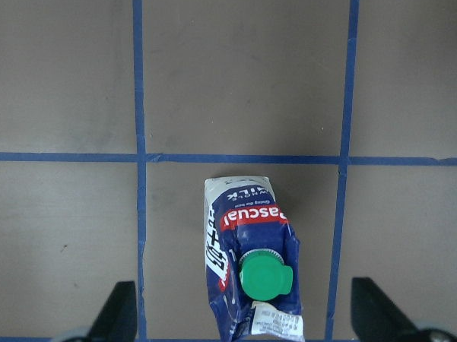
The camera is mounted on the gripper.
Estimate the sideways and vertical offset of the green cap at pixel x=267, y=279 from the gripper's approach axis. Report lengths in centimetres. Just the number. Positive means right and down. 2.2, 2.8
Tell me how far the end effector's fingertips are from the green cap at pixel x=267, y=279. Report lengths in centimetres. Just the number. 8.0
